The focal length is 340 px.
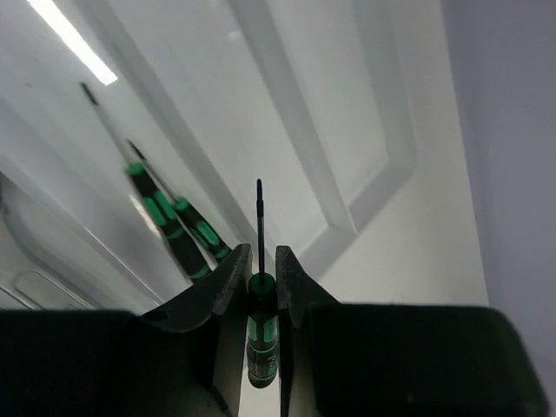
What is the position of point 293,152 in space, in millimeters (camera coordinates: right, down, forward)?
(15, -50, 276)

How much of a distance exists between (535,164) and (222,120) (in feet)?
1.365

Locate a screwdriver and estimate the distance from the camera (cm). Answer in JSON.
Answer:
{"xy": [261, 334], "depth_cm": 13.0}

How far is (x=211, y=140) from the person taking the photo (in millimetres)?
228

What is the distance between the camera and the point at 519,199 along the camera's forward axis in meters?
0.486

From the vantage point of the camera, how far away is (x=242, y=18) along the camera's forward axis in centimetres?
21.7

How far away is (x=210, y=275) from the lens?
0.344ft

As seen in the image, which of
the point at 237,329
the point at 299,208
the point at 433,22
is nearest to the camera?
the point at 237,329

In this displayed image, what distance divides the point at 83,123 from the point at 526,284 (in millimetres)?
750

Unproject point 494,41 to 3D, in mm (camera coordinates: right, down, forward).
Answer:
(228, -179, 348)

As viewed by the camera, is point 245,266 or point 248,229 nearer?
point 245,266

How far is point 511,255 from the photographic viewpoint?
594 mm

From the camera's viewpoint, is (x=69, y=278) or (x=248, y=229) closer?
(x=69, y=278)

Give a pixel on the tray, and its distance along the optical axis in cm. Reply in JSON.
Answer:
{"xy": [369, 166], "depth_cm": 34.3}

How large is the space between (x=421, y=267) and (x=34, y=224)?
46.4 cm

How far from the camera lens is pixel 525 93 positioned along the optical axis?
36.7cm

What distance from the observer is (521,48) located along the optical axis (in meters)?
0.336

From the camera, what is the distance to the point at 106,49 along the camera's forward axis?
17.6 centimetres
